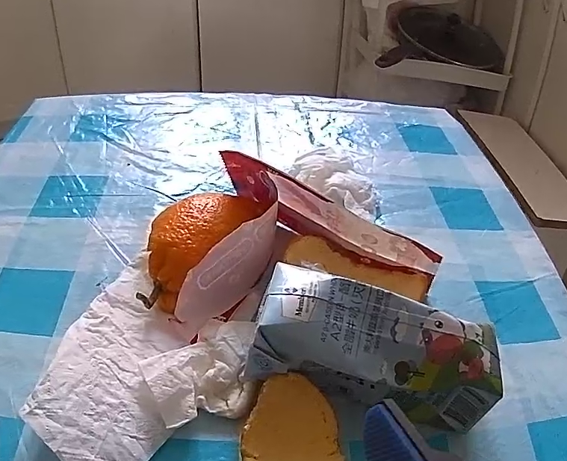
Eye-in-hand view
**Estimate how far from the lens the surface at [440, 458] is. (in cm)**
8.4 cm

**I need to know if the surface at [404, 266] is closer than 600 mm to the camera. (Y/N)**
Y

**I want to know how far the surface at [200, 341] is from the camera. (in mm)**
234 mm

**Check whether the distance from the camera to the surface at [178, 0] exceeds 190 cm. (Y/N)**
N

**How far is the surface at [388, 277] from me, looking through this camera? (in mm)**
269 mm

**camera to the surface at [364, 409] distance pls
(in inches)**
8.8 in

